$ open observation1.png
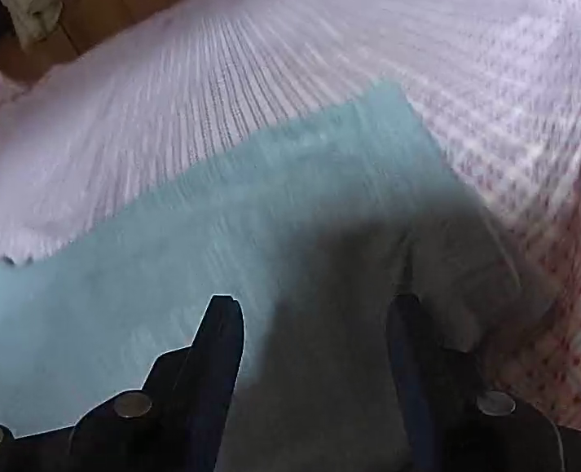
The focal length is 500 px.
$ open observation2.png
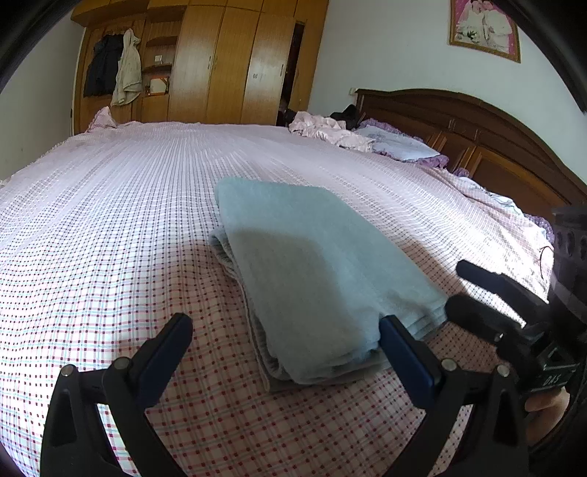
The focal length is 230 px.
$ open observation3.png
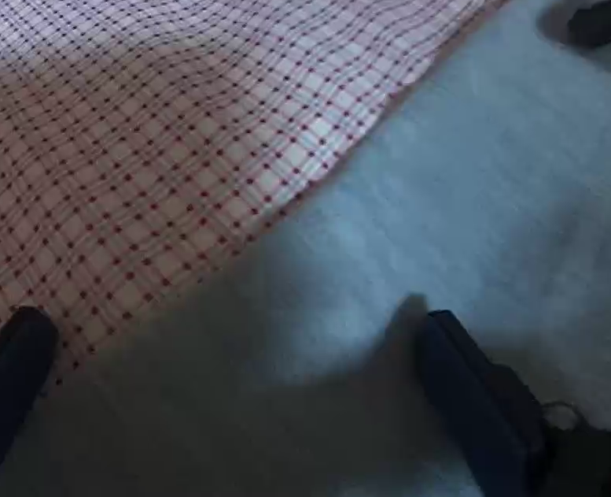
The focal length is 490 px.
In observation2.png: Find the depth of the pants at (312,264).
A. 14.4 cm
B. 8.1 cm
A. 14.4 cm
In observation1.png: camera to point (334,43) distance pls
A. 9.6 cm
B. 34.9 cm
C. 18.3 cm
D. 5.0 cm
B. 34.9 cm
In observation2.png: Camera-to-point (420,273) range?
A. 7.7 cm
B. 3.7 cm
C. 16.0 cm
C. 16.0 cm
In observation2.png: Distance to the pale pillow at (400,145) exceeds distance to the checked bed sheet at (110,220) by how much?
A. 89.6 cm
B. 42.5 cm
A. 89.6 cm
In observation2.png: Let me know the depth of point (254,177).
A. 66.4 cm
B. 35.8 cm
B. 35.8 cm
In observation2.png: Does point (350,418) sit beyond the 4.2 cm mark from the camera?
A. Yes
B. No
A. Yes
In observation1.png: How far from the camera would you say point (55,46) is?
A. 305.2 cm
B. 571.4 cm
A. 305.2 cm
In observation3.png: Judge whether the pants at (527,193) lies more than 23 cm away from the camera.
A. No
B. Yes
A. No
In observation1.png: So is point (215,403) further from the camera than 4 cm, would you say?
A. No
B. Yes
B. Yes
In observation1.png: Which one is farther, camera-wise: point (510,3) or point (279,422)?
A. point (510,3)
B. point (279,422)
A. point (510,3)
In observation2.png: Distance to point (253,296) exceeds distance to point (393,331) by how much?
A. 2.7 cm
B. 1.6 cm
A. 2.7 cm
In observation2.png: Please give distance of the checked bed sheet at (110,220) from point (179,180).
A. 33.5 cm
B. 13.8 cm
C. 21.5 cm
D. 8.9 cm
B. 13.8 cm
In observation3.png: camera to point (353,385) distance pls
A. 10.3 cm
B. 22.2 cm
A. 10.3 cm
